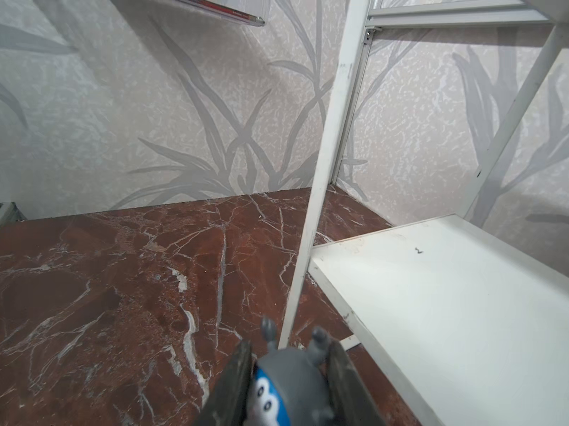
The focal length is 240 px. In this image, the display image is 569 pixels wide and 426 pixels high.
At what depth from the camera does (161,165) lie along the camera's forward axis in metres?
0.530

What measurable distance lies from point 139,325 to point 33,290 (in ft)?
0.487

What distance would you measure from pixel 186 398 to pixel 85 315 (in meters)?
0.159

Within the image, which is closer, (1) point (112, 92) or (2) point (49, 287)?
(2) point (49, 287)

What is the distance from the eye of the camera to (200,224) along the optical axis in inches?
18.20

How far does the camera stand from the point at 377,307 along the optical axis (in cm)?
13.9

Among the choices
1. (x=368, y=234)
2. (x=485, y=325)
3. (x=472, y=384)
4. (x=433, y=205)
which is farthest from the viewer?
(x=433, y=205)

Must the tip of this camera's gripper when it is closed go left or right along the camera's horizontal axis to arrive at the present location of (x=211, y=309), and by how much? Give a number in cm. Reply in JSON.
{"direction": "left", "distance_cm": 9.4}

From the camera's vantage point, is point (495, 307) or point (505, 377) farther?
point (495, 307)

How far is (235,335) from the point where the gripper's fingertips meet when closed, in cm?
22.2

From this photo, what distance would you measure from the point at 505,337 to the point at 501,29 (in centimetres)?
49.1

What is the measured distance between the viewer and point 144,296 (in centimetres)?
31.5

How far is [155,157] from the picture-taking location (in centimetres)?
51.7

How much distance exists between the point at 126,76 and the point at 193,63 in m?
0.120

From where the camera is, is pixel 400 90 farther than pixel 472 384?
Yes

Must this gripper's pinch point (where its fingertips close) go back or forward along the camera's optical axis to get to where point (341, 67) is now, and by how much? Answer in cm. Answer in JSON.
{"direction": "forward", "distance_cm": 2.4}

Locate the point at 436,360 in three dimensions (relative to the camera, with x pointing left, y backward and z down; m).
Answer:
(-0.075, -0.117, 0.068)

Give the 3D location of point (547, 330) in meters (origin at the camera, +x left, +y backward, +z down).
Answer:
(-0.159, -0.144, 0.067)

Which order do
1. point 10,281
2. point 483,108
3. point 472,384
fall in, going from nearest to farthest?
point 472,384 < point 10,281 < point 483,108

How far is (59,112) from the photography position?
415mm

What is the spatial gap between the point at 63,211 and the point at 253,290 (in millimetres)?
430

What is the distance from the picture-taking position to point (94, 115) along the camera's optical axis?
0.437 m

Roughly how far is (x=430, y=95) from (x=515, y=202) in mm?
248

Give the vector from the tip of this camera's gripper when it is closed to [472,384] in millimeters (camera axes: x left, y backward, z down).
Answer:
(-87, -16, 23)

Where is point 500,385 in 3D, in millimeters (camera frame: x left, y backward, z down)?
(-102, -112, 76)

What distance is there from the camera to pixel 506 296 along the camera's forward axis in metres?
0.164

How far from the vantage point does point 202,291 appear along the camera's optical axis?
1.101 feet
